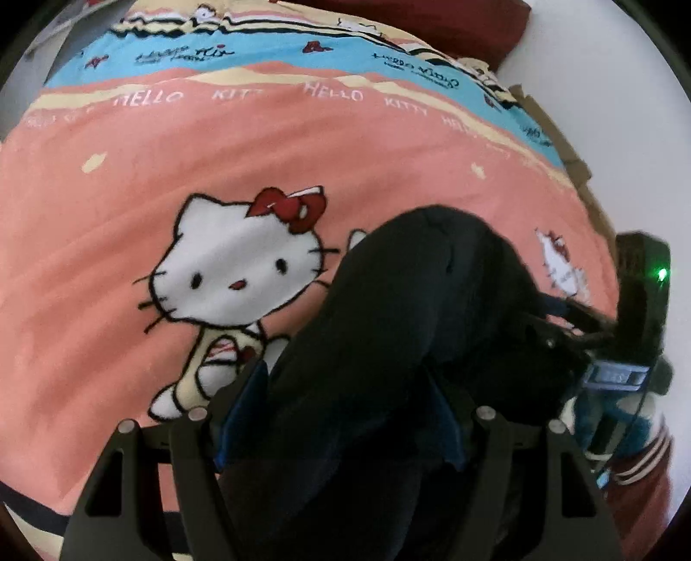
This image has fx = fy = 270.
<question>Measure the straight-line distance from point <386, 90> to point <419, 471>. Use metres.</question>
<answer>0.521 meters</answer>
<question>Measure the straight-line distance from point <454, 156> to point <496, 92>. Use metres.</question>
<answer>0.673 meters</answer>
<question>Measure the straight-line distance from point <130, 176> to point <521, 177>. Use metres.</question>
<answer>0.683 meters</answer>
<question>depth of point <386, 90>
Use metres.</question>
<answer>0.371 meters</answer>
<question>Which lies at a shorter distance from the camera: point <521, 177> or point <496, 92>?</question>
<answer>Point <521, 177></answer>
